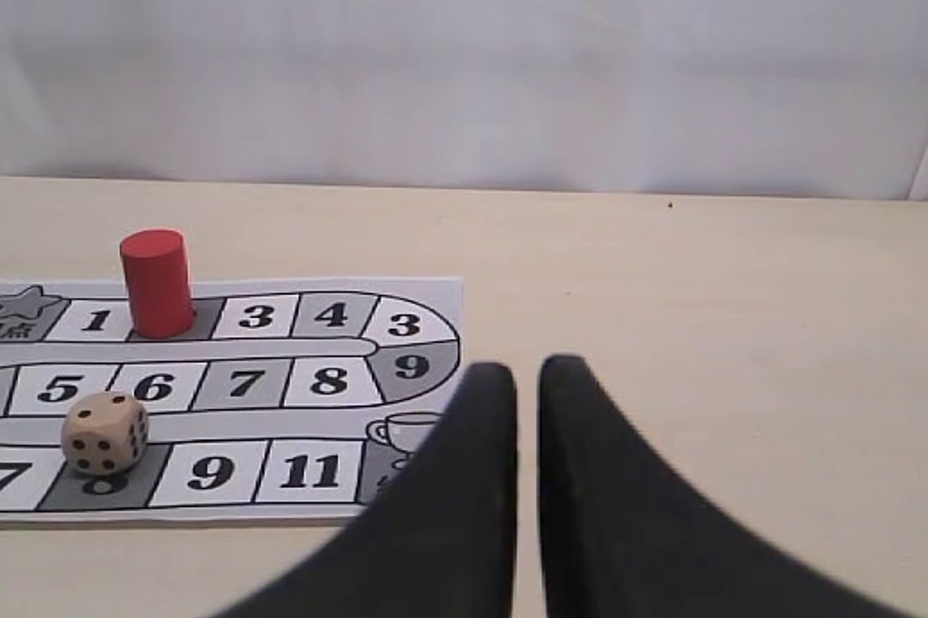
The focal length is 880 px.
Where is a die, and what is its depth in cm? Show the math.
Location: (106, 424)
Endpoints: (104, 392), (104, 474)
Size in the image = 474 - 392 = 82 px
Physical size ≈ 3.7 cm
Depth = focal length × physical size / size in the image = 880 × 3.7 / 82 = 39.7 cm
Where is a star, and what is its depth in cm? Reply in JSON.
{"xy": [25, 306], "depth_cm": 53.6}
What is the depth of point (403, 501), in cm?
8.0
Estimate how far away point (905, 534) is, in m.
0.395
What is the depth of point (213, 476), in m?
0.413
